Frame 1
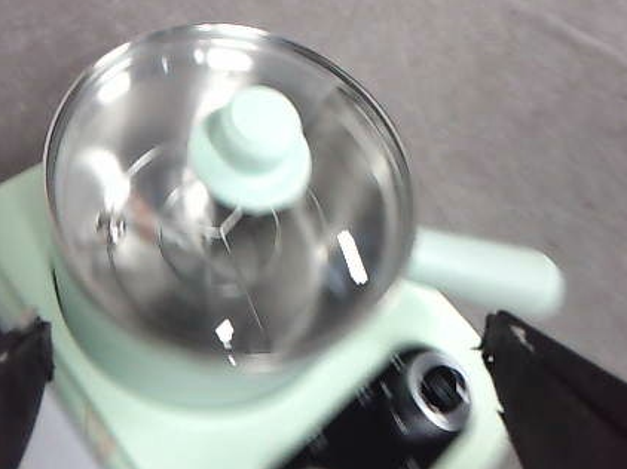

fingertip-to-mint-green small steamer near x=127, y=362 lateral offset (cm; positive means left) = 5.9
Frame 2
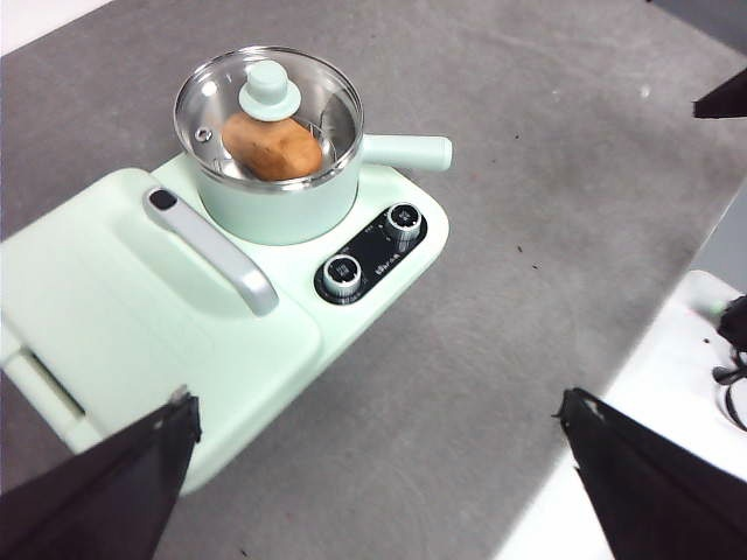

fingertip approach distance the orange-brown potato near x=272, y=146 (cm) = 34.7
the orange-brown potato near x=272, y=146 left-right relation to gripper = left
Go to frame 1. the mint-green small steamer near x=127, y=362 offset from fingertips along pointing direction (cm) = 12.4
